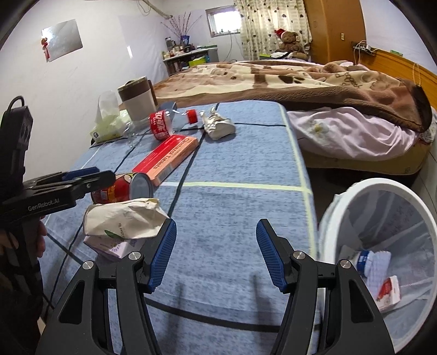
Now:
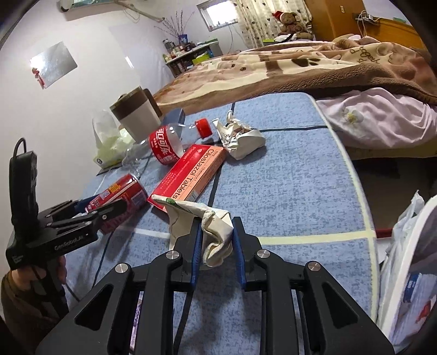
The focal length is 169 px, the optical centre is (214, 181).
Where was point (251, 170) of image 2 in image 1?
[222, 146]
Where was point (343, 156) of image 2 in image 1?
[292, 144]
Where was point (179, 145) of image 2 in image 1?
[170, 127]
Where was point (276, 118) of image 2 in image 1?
[248, 117]
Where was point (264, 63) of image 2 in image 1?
[253, 75]
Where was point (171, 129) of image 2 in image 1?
[167, 113]
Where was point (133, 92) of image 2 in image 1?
[140, 80]
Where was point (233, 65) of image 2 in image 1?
[225, 73]
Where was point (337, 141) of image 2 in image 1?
[291, 135]
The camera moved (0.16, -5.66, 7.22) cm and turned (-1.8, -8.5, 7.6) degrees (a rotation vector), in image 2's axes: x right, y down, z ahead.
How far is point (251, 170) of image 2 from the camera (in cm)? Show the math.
Match in image 1: (222, 146)
Lens distortion: small
With the camera's turn undone = (222, 146) rotated by (1.8, 8.5, -7.6) degrees = (242, 137)
Disparity in y = 137 - 170 = -33 px
Pixels from centre = 137 - 181 = -44 px
Depth = (focal length * move down - pixels from centre * move ahead) / disparity = (169 * (-5.66) - (-44) * 7.22) / (-33) = (-956.54 - (-317.68)) / (-33) = -638.86 / (-33) = 19.4 cm
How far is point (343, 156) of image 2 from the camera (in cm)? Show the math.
Match in image 1: (292, 144)
Lens distortion: too large to triangulate
Estimated depth ≈ 14.9 cm
